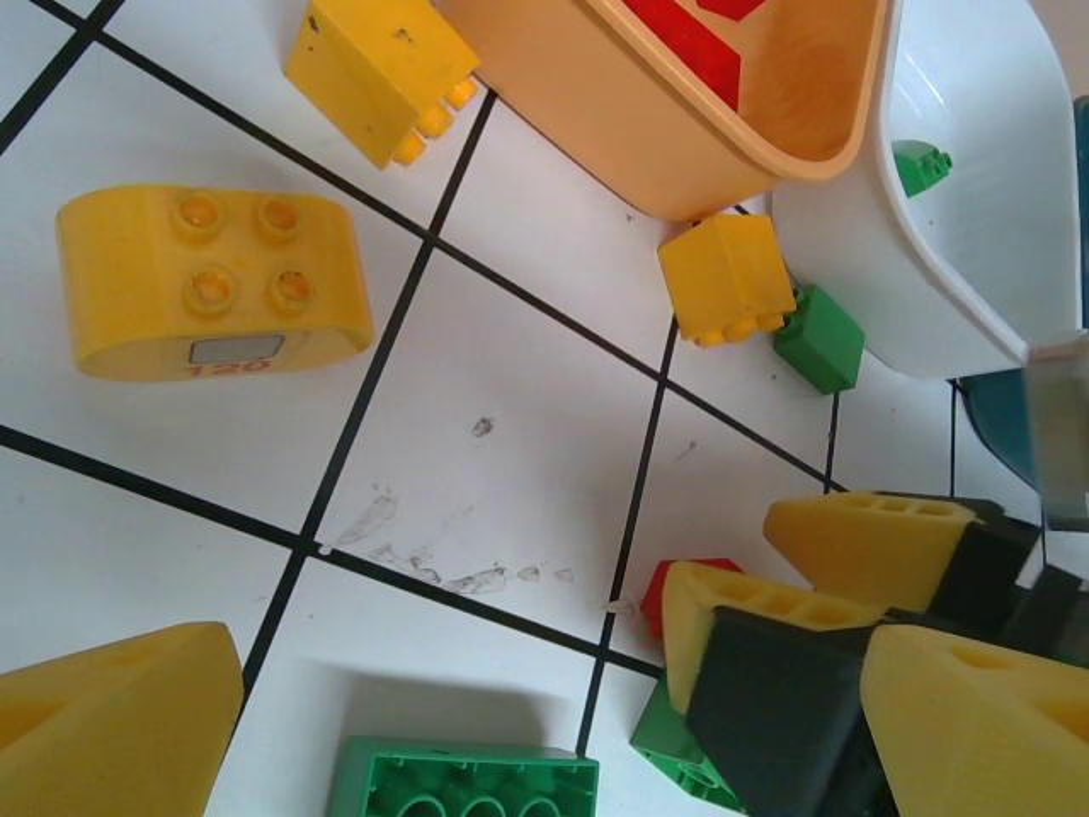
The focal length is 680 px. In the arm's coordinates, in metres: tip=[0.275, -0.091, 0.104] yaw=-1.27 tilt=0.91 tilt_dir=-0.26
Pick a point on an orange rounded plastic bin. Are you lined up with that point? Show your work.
Orange rounded plastic bin: pixel (581, 67)
Spot straight below the gripper: (336, 633)
Offset right in the image ≈ 0.048 m
Offset up in the image ≈ 0.164 m
Image right, in the arm's axes = (cos(yaw), sin(yaw)) = (cos(-1.27), sin(-1.27)) = (0.296, -0.955)
Image up, in the arm's axes = (-sin(yaw), cos(yaw)) = (0.955, 0.296)
Move = offset right × image right + offset up × image up = 0.048 × (0.296, -0.955) + 0.164 × (0.955, 0.296) = (0.171, 0.003) m
Goal = tip + move = (0.275, -0.091) + (0.171, 0.003) = (0.446, -0.088) m
Length of the move = √(0.171² + 0.003²) = 0.171 m
Lined up (within 0.02 m)? 0.171 ≥ 0.02, so no
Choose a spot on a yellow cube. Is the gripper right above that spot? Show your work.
Yellow cube: pixel (191, 285)
Spot straight below the gripper: (336, 633)
Offset right in the image ≈ -0.047 m
Offset up in the image ≈ 0.067 m
Image right, in the arm's axes = (cos(yaw), sin(yaw)) = (cos(-1.27), sin(-1.27)) = (0.296, -0.955)
Image up, in the arm's axes = (-sin(yaw), cos(yaw)) = (0.955, 0.296)
Move = offset right × image right + offset up × image up = -0.047 × (0.296, -0.955) + 0.067 × (0.955, 0.296) = (0.050, 0.065) m
Goal = tip + move = (0.275, -0.091) + (0.050, 0.065) = (0.325, -0.026) m
Length of the move = √(0.050² + 0.065²) = 0.082 m
Lined up (within 0.02 m)? 0.082 ≥ 0.02, so no
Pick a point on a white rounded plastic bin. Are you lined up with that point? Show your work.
White rounded plastic bin: pixel (955, 276)
Spot straight below the gripper: (336, 633)
Offset right in the image ≈ 0.205 m
Offset up in the image ≈ 0.128 m
Image right, in the arm's axes = (cos(yaw), sin(yaw)) = (cos(-1.27), sin(-1.27)) = (0.296, -0.955)
Image up, in the arm's axes = (-sin(yaw), cos(yaw)) = (0.955, 0.296)
Move = offset right × image right + offset up × image up = 0.205 × (0.296, -0.955) + 0.128 × (0.955, 0.296) = (0.183, -0.158) m
Goal = tip + move = (0.275, -0.091) + (0.183, -0.158) = (0.458, -0.249) m
Length of the move = √(0.183² + (-0.158)²) = 0.242 m
Lined up (within 0.02 m)? 0.242 ≥ 0.02, so no
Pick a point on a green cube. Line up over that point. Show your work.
Green cube: pixel (822, 341)
Spot straight below the gripper: (336, 633)
Offset right in the image ≈ 0.194 m
Offset up in the image ≈ 0.115 m
Image right, in the arm's axes = (cos(yaw), sin(yaw)) = (cos(-1.27), sin(-1.27)) = (0.296, -0.955)
Image up, in the arm's axes = (-sin(yaw), cos(yaw)) = (0.955, 0.296)
Move = offset right × image right + offset up × image up = 0.194 × (0.296, -0.955) + 0.115 × (0.955, 0.296) = (0.167, -0.151) m
Goal = tip + move = (0.275, -0.091) + (0.167, -0.151) = (0.442, -0.242) m
Length of the move = √(0.167² + (-0.151)²) = 0.225 m
Lined up before the move (within 0.02 m)? 0.225 ≥ 0.02, so no
